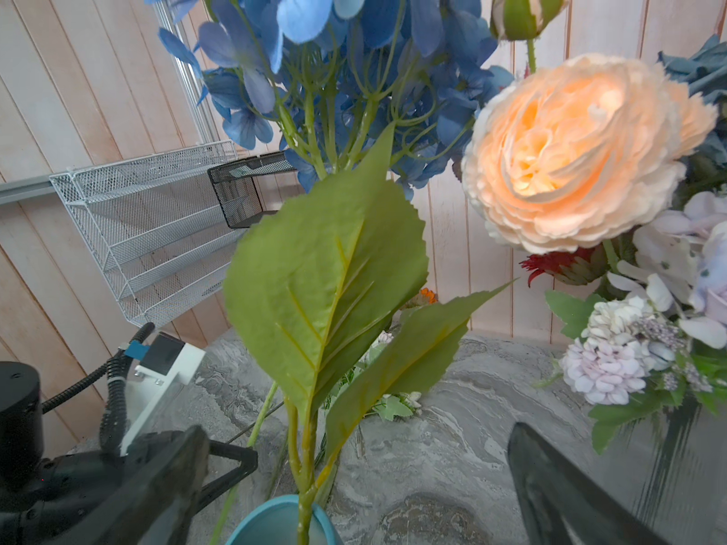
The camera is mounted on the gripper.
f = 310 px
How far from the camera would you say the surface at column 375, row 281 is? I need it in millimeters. 144
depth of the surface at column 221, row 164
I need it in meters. 0.683
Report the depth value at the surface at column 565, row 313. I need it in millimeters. 232
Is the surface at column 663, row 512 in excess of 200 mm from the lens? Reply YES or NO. YES.
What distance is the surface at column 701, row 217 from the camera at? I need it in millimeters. 174
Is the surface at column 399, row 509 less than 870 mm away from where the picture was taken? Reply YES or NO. YES.
